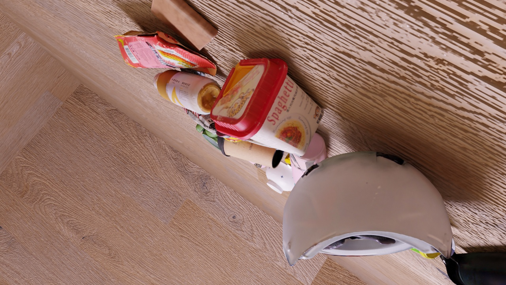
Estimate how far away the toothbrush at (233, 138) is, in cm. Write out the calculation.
Edge pixels: (216, 133), (268, 147)
Actual size parallel to the image plane ≈ 9.6 cm
Size in the image = sqrt((268 - 216)^2 + (147 - 133)^2) = 54 px
Focal length ≈ 360 px
Depth = focal length * actual size / size in the image = 360 * 9.6 / 54 = 64.0 cm
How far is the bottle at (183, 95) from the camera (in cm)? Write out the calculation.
Edge pixels: (155, 76), (215, 100)
Actual size parallel to the image plane ≈ 12.8 cm
Size in the image = sqrt((215 - 155)^2 + (100 - 76)^2) = 65 px
Depth = focal length * actual size / size in the image = 360 * 12.8 / 65 = 70.9 cm
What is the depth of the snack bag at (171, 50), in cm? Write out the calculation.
Edge pixels: (121, 54), (214, 63)
Actual size parallel to the image plane ≈ 17.2 cm
Size in the image = sqrt((214 - 121)^2 + (63 - 54)^2) = 93 px
Depth = focal length * actual size / size in the image = 360 * 17.2 / 93 = 66.6 cm
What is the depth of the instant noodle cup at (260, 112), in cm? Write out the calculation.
Edge pixels: (221, 88), (320, 120)
Actual size parallel to the image plane ≈ 14.7 cm
Size in the image = sqrt((320 - 221)^2 + (120 - 88)^2) = 104 px
Depth = focal length * actual size / size in the image = 360 * 14.7 / 104 = 50.9 cm
